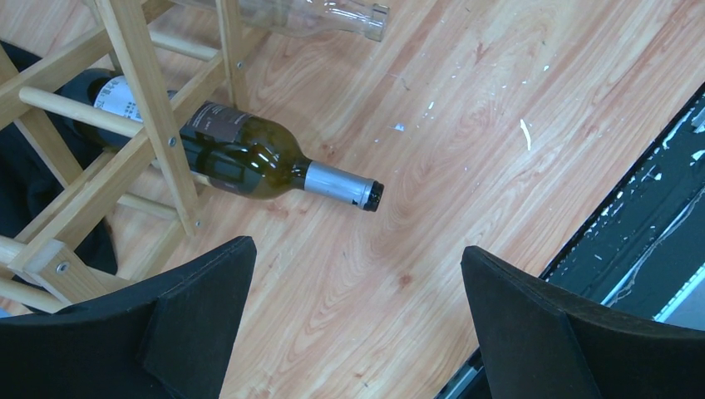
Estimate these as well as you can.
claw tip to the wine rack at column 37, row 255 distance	6.7 in
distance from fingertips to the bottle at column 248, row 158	7.3 in
